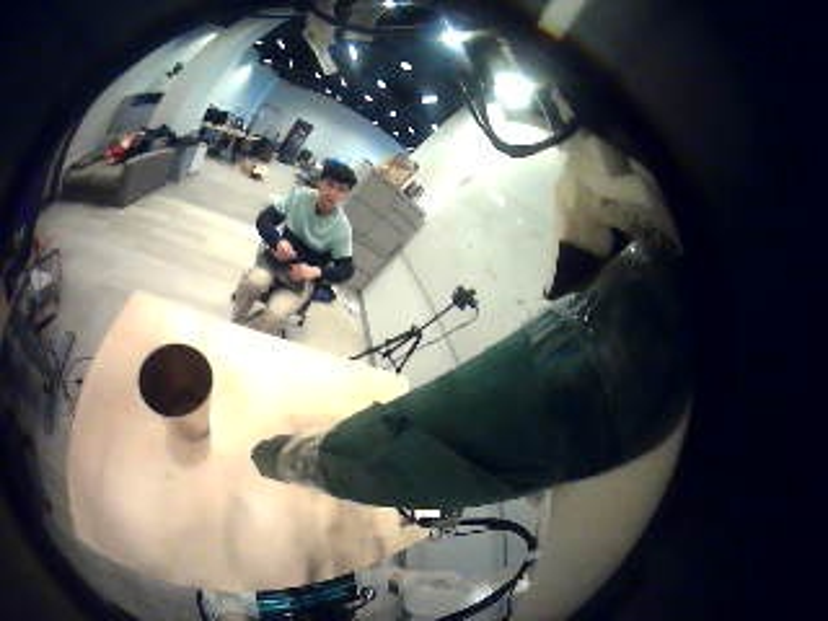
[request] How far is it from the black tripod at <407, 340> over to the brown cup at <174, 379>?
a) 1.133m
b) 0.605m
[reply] a
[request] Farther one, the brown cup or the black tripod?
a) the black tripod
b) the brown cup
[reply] a
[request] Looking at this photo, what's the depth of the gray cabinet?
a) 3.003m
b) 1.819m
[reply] b
